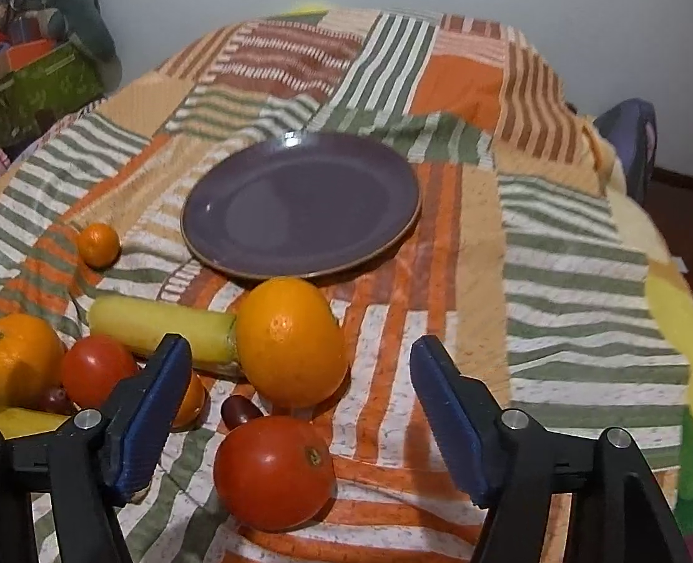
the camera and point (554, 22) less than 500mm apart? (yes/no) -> no
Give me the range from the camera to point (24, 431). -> 132mm
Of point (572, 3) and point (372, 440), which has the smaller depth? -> point (372, 440)
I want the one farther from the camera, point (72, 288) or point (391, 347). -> point (72, 288)
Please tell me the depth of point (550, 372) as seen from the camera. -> 182mm
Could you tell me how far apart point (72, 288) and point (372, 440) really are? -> 240mm
